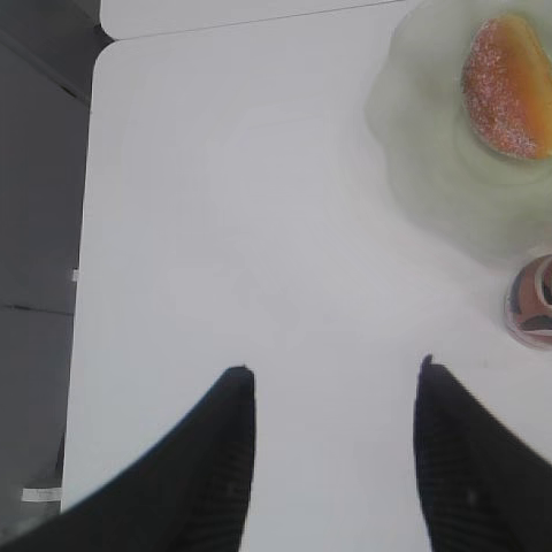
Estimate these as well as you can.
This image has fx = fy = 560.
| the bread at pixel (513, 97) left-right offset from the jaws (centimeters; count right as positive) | +13 |
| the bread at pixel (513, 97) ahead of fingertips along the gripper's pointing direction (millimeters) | 308 |
